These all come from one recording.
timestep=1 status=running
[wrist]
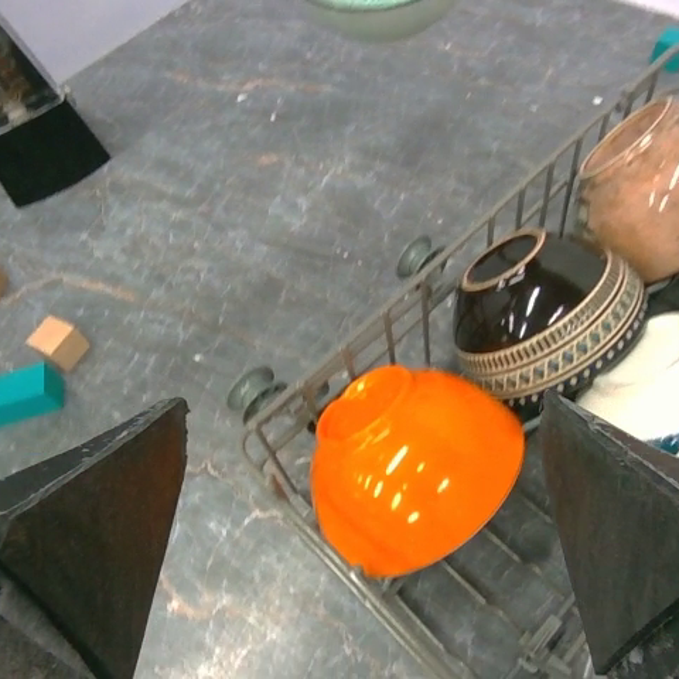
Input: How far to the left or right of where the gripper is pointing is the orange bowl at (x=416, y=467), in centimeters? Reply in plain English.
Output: The left-right offset of the orange bowl at (x=416, y=467) with respect to the end effector is 2.2 centimeters to the right.
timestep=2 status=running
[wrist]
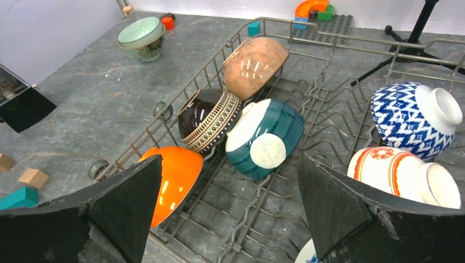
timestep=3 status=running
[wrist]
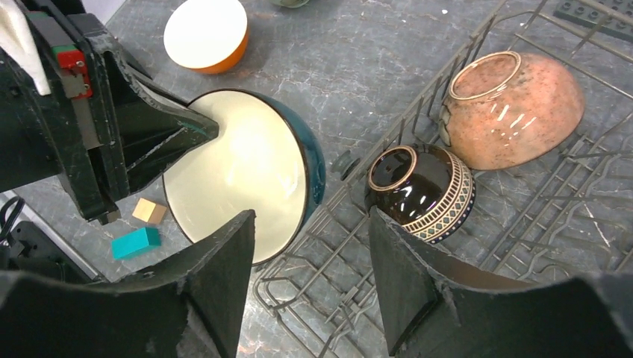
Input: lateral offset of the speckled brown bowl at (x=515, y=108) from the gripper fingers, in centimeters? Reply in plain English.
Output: For the fingers to line up with the speckled brown bowl at (x=515, y=108), the hand should shift 17.3 centimeters to the right.
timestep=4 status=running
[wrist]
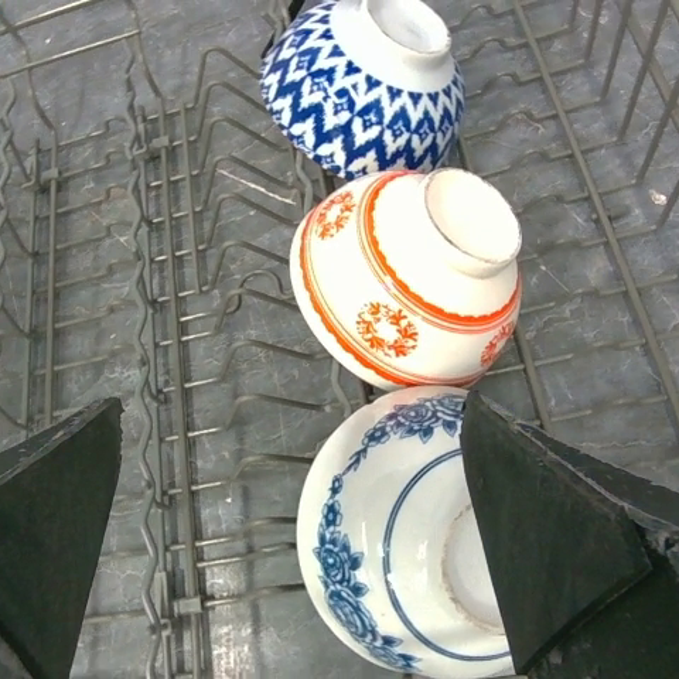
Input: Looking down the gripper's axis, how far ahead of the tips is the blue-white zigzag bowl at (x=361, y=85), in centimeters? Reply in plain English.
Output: Counting only the direction the gripper points, the blue-white zigzag bowl at (x=361, y=85) is ahead of the jaw tips by 19.0 centimeters.
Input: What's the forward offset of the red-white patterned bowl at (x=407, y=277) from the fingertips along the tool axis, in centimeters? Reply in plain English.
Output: The forward offset of the red-white patterned bowl at (x=407, y=277) from the gripper's fingertips along the gripper's pointing direction is 9.1 centimeters.
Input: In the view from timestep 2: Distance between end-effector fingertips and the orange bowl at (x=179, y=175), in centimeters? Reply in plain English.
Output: Measured from the fingertips, the orange bowl at (x=179, y=175) is 14.2 centimeters away.
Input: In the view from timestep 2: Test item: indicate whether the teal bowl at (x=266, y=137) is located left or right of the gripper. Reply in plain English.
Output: For alignment with the teal bowl at (x=266, y=137), the direction of travel is right.
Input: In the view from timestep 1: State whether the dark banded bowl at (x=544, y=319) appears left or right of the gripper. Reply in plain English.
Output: To line up with the dark banded bowl at (x=544, y=319), the gripper must shift right.
